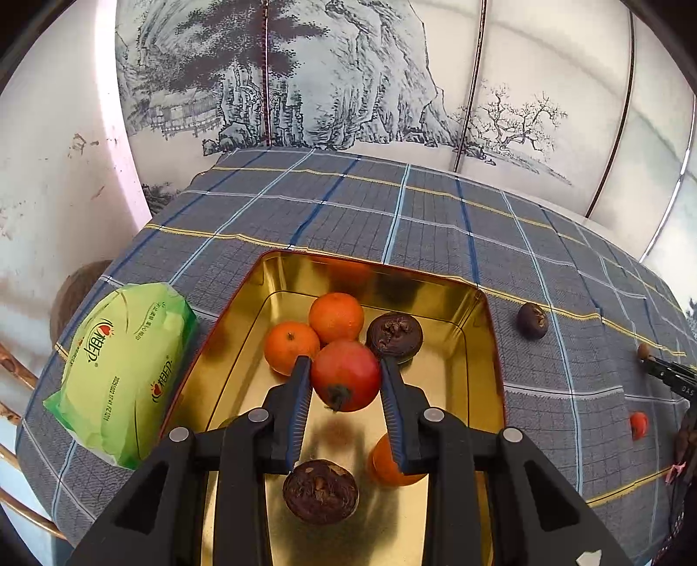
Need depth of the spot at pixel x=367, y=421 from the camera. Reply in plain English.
About 16.7 centimeters.
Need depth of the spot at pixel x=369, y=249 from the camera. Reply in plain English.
About 29.0 centimeters.
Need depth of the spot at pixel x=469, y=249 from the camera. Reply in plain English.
About 30.9 centimeters.
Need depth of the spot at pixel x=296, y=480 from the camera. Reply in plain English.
About 11.9 centimeters.
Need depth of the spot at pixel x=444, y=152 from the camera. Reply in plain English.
About 59.2 centimeters.
